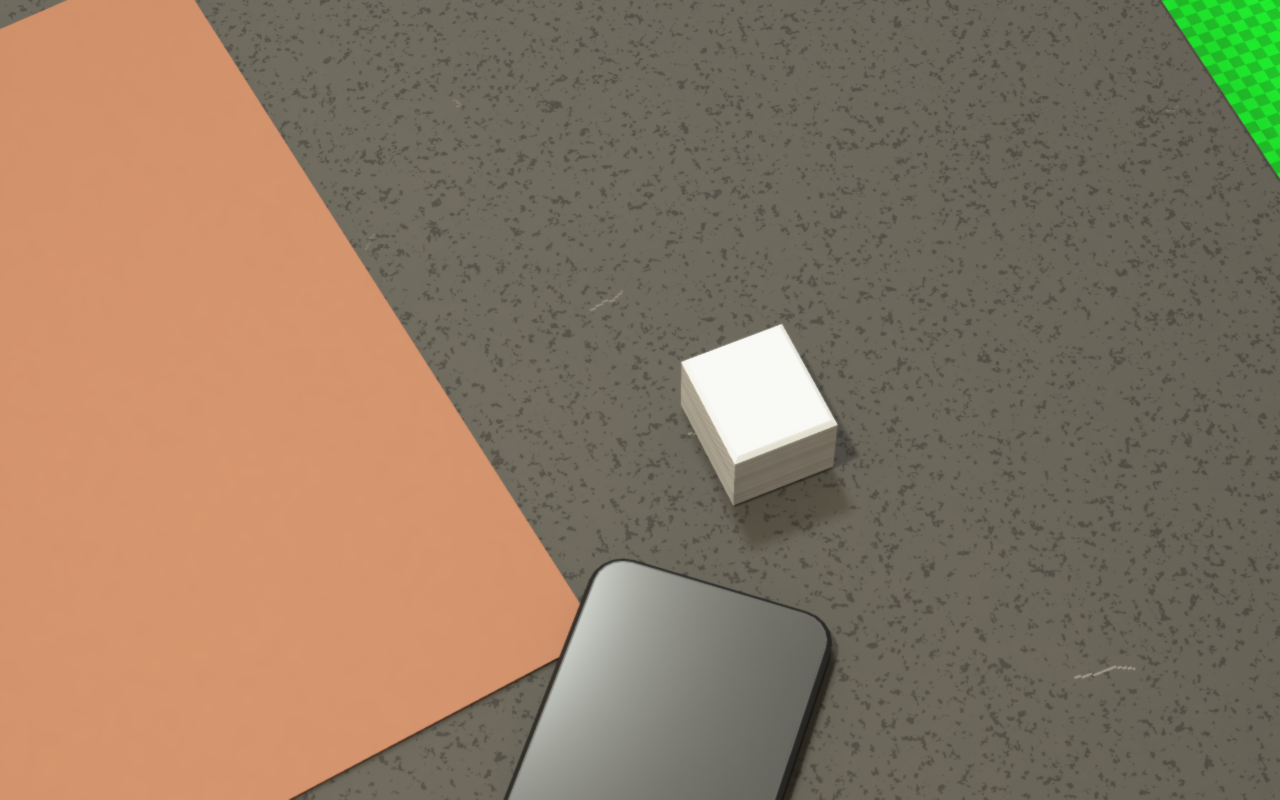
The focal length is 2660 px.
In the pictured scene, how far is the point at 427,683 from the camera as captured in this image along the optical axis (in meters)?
0.727

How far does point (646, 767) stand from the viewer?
0.706 metres

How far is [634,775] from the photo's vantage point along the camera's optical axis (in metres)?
0.705

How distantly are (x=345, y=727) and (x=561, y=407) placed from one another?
0.116 meters

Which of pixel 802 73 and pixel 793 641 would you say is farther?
pixel 802 73

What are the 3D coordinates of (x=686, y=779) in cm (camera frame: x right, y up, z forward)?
(1.2, -10.1, 70.5)

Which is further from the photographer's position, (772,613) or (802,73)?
(802,73)

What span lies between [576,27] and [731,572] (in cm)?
20.0

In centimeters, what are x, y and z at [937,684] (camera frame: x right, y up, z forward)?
(8.1, -7.8, 72.7)

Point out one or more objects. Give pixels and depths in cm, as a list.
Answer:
- block (758, 414): 74.1 cm

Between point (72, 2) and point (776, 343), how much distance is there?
0.872ft

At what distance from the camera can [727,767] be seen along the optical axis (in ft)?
2.317

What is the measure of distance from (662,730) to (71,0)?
319 millimetres

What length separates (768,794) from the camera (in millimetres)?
702

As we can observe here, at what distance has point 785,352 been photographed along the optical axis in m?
0.752

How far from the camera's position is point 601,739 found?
2.332 ft

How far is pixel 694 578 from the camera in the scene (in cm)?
73.7

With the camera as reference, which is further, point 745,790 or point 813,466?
point 813,466
